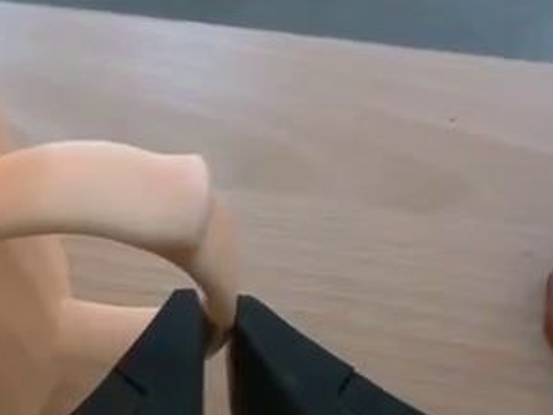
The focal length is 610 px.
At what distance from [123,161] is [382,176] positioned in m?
0.136

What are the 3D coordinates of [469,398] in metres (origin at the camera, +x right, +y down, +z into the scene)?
(0.046, 0.047, 0.161)

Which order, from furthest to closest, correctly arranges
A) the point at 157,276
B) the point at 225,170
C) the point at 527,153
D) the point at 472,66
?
the point at 472,66
the point at 527,153
the point at 225,170
the point at 157,276

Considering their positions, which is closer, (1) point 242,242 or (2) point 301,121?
(1) point 242,242

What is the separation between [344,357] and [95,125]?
106mm

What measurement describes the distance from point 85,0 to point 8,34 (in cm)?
179.7

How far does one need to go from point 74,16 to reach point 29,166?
174 millimetres

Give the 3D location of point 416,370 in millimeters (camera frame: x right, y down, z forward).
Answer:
(34, 41, 163)

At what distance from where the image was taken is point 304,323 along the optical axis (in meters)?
0.166

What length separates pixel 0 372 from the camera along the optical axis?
0.098 m

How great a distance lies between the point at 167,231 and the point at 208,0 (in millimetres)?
1968

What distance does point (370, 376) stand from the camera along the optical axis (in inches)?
6.30

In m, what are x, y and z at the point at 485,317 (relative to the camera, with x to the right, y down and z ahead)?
(0.055, 0.030, 0.177)

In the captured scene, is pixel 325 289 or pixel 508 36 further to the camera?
pixel 508 36

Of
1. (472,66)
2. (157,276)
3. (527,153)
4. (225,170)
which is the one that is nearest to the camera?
(157,276)

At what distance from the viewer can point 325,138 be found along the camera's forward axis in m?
0.209

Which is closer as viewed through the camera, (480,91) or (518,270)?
(518,270)

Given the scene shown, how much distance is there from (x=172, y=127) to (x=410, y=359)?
0.101m

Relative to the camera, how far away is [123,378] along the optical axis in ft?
0.231

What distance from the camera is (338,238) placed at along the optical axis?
185 millimetres

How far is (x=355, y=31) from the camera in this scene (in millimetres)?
1921

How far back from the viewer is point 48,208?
7.2cm

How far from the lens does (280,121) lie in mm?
210
